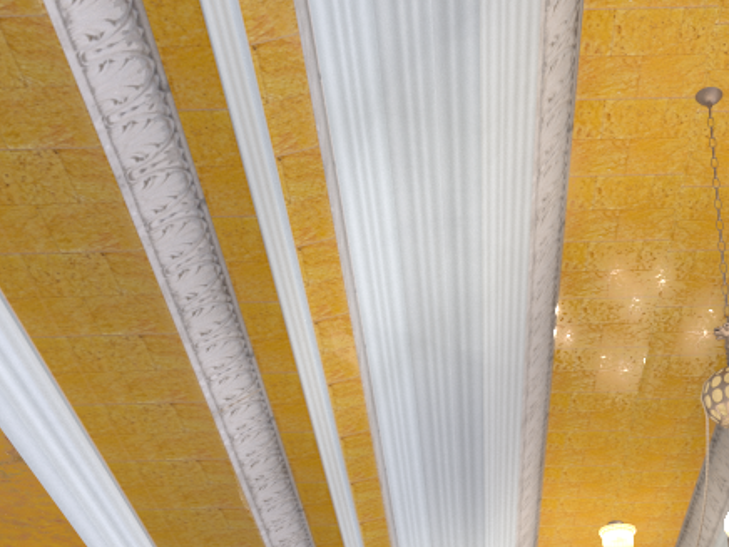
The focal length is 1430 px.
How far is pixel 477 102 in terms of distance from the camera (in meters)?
4.54

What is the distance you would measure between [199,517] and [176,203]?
6.55 feet

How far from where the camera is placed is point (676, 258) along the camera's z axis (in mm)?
6120

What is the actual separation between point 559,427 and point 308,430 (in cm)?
261

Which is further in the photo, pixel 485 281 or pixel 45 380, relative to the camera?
pixel 485 281

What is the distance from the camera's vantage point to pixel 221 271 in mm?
4290

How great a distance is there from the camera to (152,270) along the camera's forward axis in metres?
4.12

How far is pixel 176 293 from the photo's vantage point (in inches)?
167

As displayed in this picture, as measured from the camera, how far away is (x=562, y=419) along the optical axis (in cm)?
739

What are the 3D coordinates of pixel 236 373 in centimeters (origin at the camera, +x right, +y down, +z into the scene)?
(-41, 33, 474)

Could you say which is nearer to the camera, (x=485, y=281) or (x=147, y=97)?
(x=147, y=97)

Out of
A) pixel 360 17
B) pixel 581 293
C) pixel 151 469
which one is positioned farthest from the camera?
pixel 581 293

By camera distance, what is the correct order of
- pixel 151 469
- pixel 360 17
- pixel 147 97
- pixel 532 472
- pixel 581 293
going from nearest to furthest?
pixel 147 97 < pixel 360 17 < pixel 151 469 < pixel 581 293 < pixel 532 472

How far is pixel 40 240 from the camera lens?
400 cm

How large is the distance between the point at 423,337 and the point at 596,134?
3.24 feet

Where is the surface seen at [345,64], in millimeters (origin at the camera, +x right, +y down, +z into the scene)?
(-46, -553, 4237)

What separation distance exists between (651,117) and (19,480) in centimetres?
266

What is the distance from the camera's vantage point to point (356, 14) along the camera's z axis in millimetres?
4135

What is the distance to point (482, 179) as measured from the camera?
4867 mm

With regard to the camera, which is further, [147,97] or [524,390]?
[524,390]

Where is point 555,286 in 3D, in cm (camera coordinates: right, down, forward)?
(82, 6, 629)

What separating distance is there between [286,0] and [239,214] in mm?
622

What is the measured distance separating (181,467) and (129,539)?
2.16 feet
